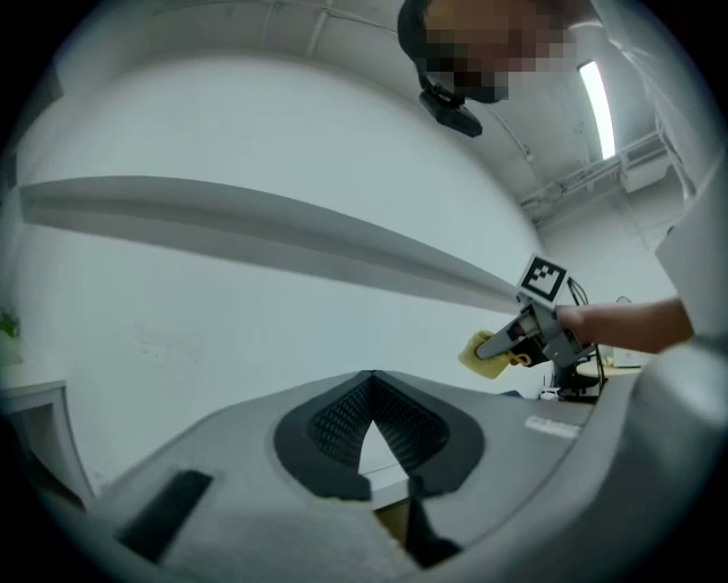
Estimate depth: the spot at pixel column 390, row 315. Give it in cm. A rough figure will do. Just the number.
=> 66
The spot at pixel column 367, row 140 is how far from the camera (cm)? A rough figure will do. Just the number.
=> 64
Please tell me the depth of the spot at pixel column 445, row 213 as seen from the camera. Give it in cm. A rough figure will do. Just the number.
=> 75
Measure how far the spot at pixel column 445, row 213 and the spot at pixel column 257, row 229 are from each other. Give it in cm. A rough figure will do. Just the number.
=> 81
Need depth of the spot at pixel column 257, row 229 from the camera. Give it in cm. A rough figure will do. Just the number.
=> 52
